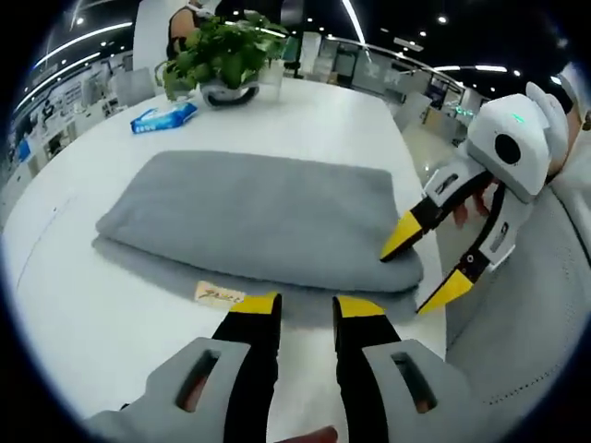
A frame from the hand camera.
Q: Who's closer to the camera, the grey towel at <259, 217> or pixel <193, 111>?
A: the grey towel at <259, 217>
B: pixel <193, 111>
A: A
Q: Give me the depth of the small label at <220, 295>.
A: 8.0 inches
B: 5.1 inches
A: B
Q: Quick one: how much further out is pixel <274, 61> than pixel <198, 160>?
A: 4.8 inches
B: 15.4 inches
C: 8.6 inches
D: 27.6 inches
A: C
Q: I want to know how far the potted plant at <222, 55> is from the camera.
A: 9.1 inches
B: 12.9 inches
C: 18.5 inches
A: B
